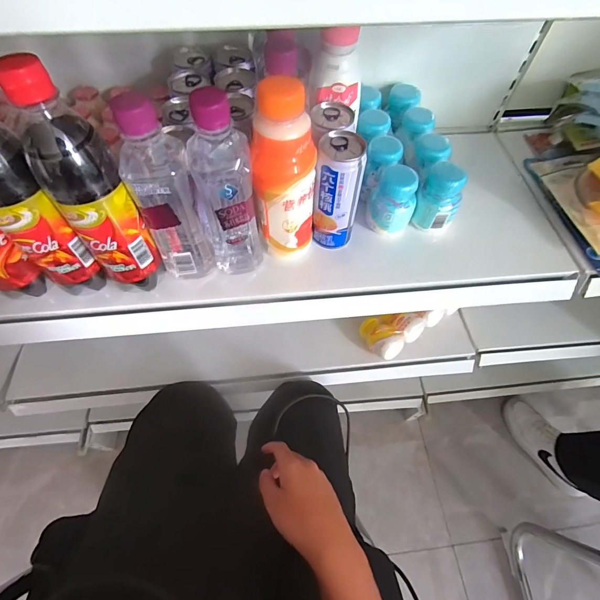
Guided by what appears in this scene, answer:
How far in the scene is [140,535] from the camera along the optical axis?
472 millimetres

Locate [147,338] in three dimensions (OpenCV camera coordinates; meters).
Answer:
(-0.314, 0.079, 0.709)

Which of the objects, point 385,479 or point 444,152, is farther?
point 385,479

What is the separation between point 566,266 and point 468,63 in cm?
32.6

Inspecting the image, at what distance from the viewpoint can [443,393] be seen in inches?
36.49

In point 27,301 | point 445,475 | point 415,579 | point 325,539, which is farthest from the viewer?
point 445,475

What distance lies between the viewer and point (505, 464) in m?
0.973

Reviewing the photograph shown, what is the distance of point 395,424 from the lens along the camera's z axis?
1008 mm

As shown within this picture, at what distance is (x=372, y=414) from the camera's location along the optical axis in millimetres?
1012

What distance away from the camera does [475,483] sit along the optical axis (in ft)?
3.143

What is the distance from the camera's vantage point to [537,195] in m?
0.482

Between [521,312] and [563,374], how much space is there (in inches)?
10.28

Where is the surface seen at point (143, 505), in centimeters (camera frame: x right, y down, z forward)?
(-22.3, 29.3, 49.0)

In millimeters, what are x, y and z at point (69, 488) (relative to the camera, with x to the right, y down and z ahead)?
(-657, 537, 982)

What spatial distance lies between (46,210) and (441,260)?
1.581ft

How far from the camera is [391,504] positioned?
0.931m

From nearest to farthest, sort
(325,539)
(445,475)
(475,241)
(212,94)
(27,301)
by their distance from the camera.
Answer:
(212,94) < (325,539) < (27,301) < (475,241) < (445,475)

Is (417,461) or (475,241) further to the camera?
(417,461)

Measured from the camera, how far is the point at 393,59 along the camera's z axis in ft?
1.630

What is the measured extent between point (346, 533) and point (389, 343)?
0.341 meters

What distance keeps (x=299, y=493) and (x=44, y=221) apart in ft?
1.190

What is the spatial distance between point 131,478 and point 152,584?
0.133 m
